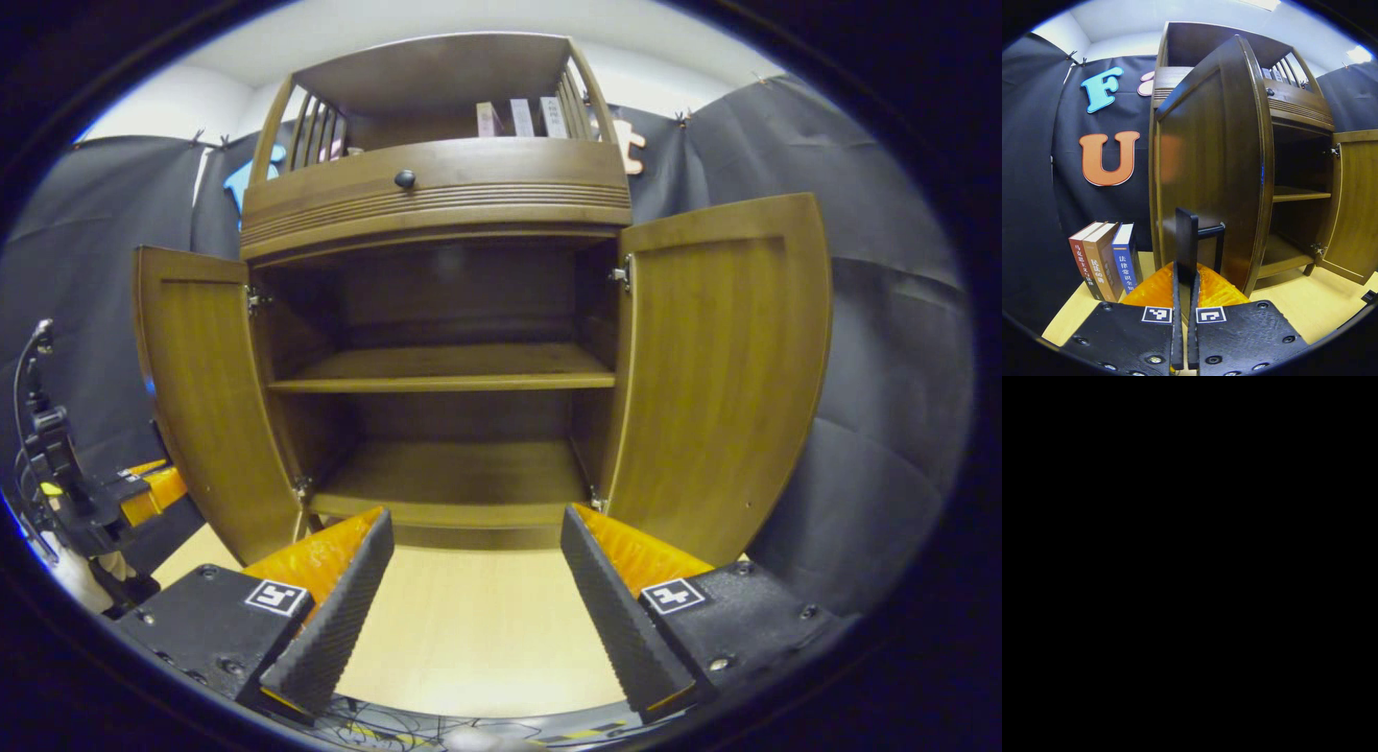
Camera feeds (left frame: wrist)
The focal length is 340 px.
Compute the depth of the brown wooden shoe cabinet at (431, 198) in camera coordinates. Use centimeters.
35.1
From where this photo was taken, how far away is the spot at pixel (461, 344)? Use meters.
0.761
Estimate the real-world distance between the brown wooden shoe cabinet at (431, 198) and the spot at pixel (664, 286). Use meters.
0.295
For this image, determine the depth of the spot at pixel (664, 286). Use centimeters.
31.2
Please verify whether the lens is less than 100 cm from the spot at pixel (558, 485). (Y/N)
Y
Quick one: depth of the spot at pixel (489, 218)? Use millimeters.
359
